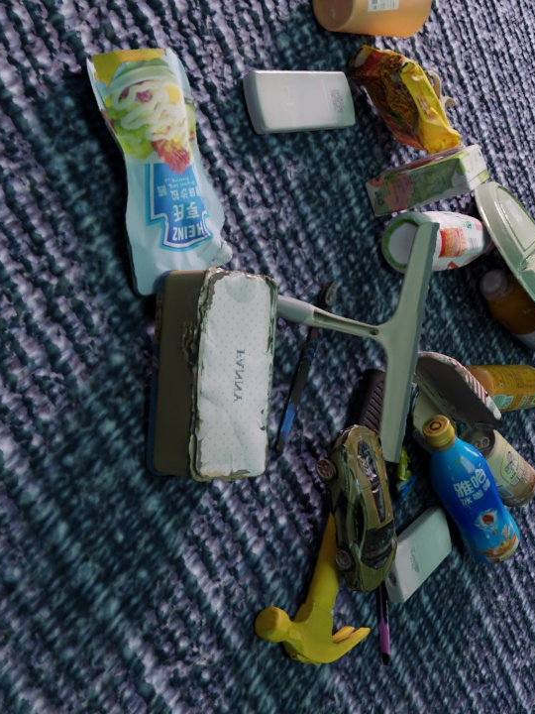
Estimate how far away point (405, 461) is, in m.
0.94
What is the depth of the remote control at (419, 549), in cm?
97.0
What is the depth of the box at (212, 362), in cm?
73.5
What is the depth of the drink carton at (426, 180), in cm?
97.2
